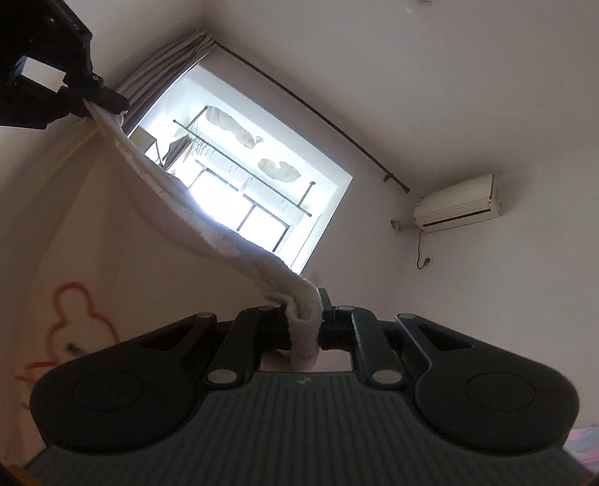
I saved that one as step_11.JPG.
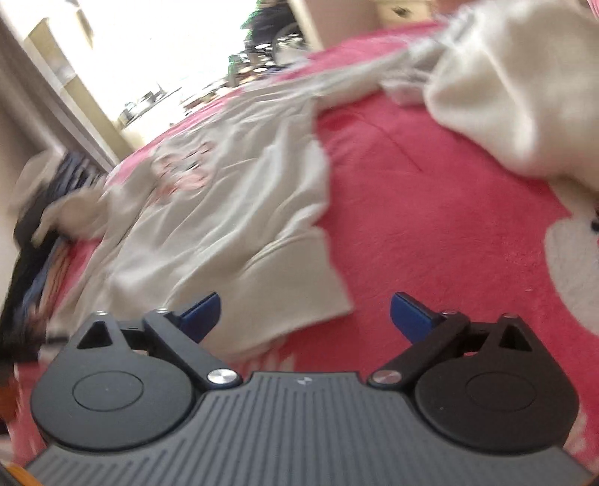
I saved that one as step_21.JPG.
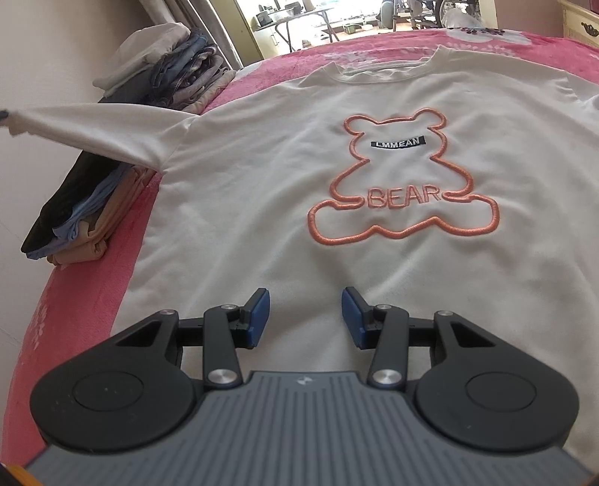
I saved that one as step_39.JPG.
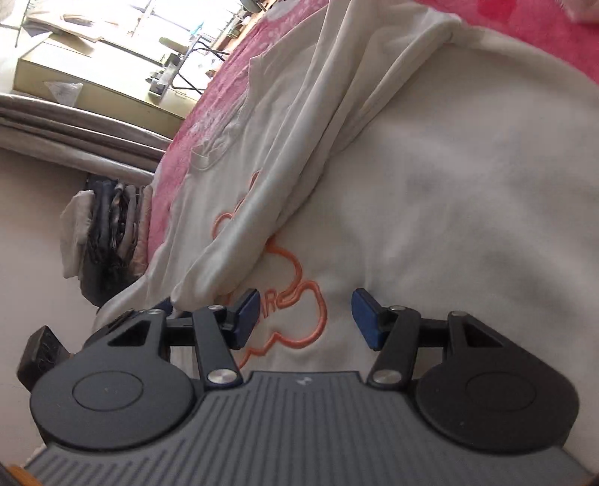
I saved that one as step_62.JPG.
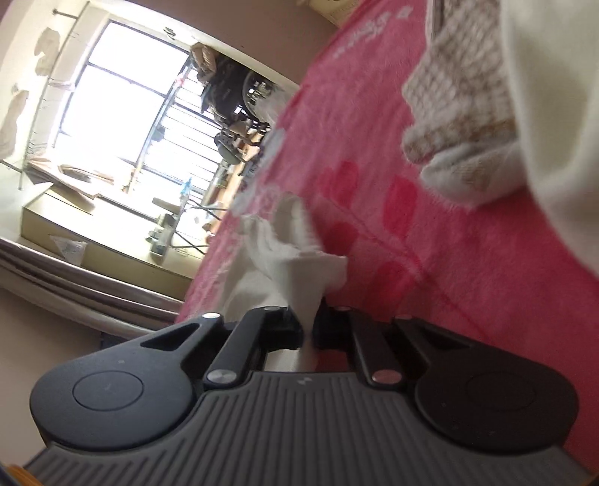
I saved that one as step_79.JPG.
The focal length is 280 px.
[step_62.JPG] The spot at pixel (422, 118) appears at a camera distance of 16.6 cm.
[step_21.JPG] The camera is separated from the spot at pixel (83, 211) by 46.7 cm.
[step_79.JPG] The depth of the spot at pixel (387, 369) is 6.2 cm.
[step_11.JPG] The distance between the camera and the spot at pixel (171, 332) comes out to 7.9 cm.
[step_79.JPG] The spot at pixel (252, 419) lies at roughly 4.8 cm from the camera.
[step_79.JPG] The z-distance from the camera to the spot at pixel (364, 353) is 7.1 cm.
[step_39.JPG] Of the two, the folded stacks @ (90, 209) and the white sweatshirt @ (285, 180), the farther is the folded stacks.
